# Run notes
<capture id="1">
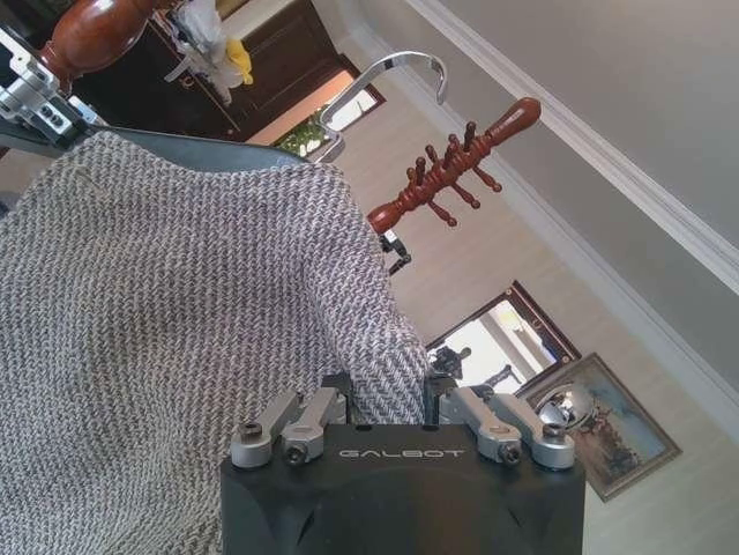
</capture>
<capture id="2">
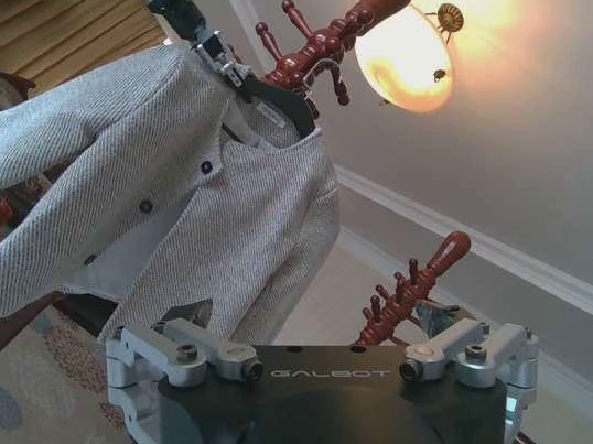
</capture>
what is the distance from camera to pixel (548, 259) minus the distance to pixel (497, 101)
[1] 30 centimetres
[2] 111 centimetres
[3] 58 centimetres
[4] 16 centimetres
3
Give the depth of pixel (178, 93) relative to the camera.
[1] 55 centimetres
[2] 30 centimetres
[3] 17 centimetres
1
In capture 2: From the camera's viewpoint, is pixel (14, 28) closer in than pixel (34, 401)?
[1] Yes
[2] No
2
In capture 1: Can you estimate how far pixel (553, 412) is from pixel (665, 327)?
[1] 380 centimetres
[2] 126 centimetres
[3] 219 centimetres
3
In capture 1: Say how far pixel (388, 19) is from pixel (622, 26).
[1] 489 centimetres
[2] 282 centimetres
2
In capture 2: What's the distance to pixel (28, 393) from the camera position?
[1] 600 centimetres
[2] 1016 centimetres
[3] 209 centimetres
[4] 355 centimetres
3
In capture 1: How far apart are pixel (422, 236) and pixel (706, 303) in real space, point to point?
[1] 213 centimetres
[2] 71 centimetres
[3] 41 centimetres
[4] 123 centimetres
1
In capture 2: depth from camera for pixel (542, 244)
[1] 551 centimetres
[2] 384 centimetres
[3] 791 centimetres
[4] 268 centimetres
4
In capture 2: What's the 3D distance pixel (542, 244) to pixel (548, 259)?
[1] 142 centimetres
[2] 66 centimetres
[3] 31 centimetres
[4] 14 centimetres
4
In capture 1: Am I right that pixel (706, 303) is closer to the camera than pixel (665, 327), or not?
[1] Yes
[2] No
1
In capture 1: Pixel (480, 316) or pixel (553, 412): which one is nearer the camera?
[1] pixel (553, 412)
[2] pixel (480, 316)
1
